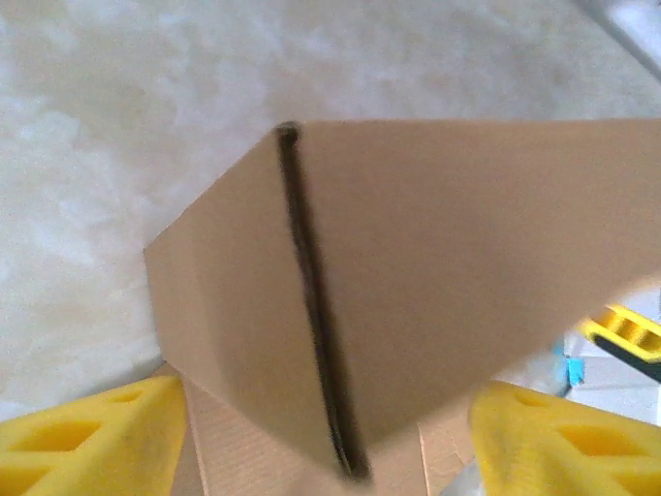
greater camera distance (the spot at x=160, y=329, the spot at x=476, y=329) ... The spot at x=160, y=329
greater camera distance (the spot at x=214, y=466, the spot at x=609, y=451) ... The spot at x=214, y=466
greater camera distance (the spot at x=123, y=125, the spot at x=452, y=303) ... The spot at x=123, y=125
